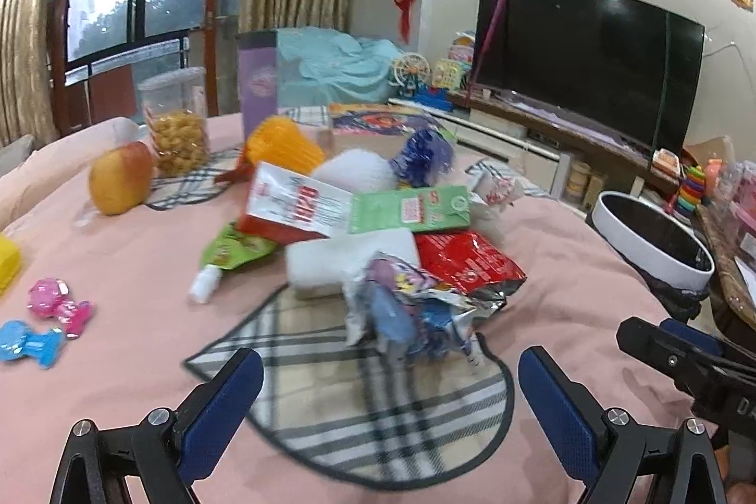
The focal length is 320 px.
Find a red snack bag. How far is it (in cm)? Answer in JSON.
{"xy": [465, 260], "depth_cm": 19.6}
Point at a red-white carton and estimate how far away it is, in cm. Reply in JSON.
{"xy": [298, 202], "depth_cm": 22.6}
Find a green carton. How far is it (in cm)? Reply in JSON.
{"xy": [409, 215], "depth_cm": 21.9}
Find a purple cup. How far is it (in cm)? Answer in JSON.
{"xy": [258, 73], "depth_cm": 39.5}
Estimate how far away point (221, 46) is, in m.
1.79
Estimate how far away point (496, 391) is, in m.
0.17
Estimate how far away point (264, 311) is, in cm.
20.2
